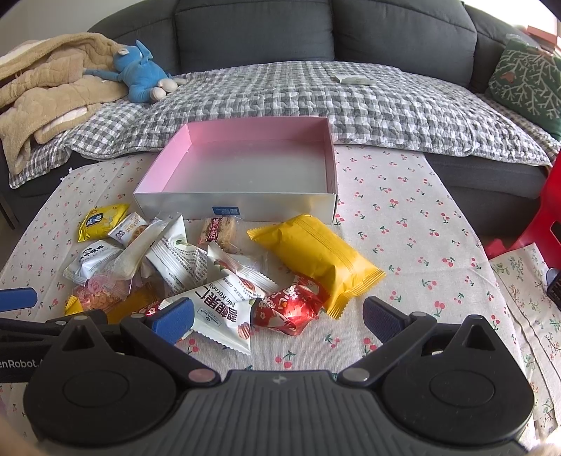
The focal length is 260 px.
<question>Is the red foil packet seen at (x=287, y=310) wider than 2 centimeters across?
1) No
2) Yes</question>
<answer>2</answer>
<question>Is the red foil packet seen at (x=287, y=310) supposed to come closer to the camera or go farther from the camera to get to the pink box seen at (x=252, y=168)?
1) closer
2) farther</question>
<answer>2</answer>
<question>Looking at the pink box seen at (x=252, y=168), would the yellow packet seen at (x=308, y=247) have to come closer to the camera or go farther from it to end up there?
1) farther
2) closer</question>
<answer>1</answer>
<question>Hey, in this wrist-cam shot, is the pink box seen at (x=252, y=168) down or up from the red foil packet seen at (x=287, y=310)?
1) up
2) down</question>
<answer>1</answer>
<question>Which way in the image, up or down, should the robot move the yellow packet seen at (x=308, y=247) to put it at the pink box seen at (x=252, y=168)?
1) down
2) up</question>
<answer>2</answer>
